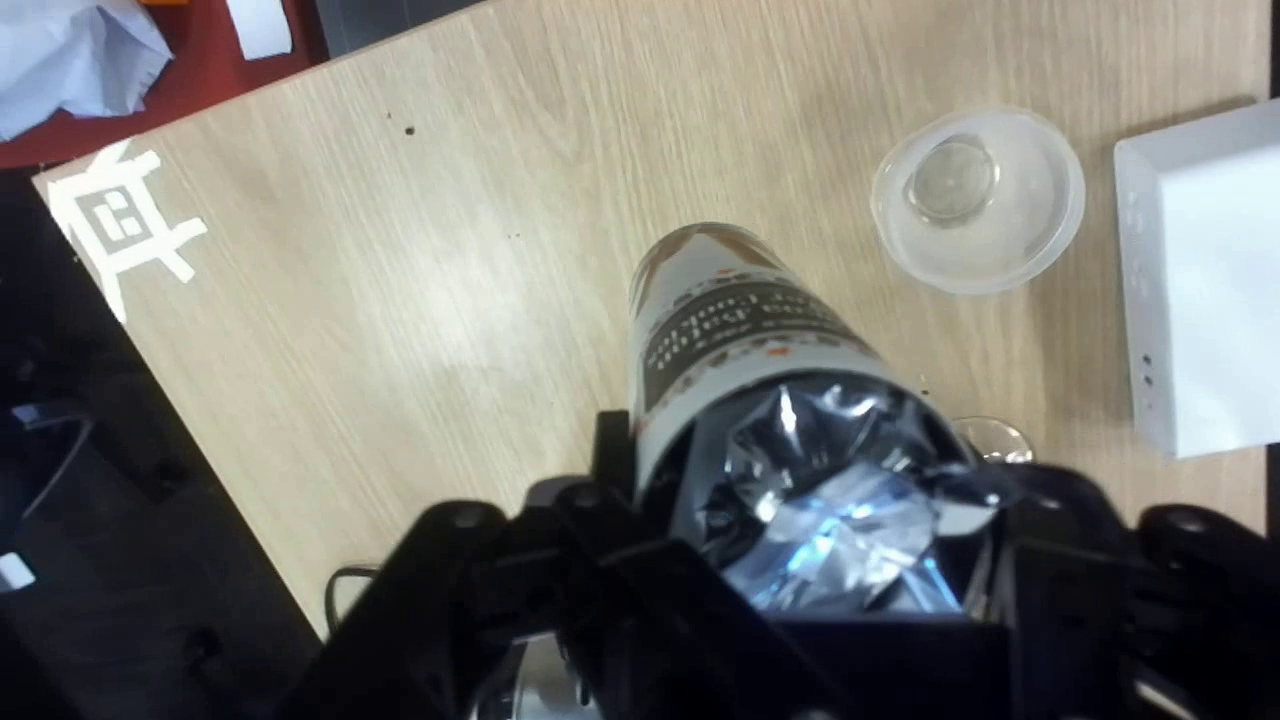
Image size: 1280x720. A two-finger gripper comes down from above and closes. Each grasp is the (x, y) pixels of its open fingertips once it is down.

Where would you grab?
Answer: [[980, 176], [1050, 99]]

